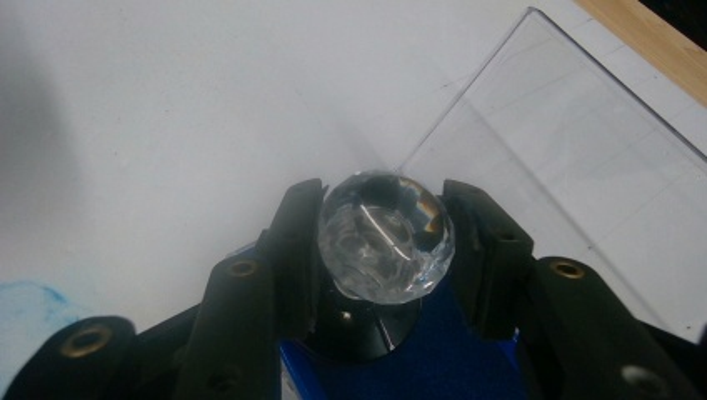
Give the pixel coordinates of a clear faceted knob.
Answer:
[384,239]

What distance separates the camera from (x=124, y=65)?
199mm

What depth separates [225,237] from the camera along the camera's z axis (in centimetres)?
16.3

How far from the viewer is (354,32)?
0.766 ft

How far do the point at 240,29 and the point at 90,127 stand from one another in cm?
10.2

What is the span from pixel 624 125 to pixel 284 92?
8.32 inches

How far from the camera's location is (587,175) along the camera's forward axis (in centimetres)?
20.5

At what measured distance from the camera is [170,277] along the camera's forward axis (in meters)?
0.152

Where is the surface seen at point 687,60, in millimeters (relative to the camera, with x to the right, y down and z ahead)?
(273, -113, 294)

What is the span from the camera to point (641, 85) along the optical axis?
0.246m

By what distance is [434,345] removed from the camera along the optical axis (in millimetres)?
140

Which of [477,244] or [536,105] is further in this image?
[536,105]

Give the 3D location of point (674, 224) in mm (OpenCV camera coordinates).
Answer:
(176, 13, 197)

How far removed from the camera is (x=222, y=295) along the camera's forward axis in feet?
0.208

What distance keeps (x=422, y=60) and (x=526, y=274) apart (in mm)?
187

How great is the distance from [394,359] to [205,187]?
0.374 ft

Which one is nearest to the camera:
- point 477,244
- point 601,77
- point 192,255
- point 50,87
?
point 477,244

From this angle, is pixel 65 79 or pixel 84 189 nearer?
pixel 84 189
